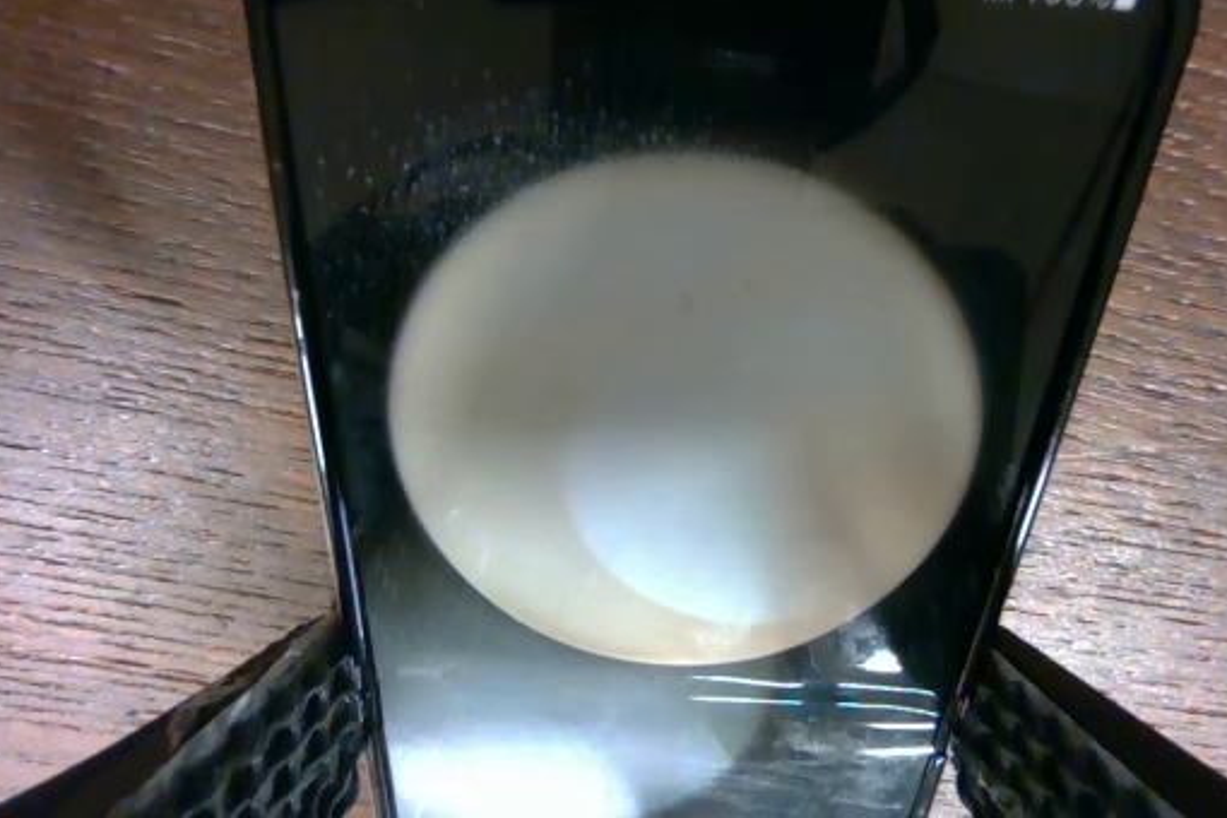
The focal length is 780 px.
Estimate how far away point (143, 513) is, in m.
0.089
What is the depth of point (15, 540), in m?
0.091
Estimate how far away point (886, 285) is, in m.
0.068
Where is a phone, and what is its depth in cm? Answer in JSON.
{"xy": [949, 80], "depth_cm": 6.2}
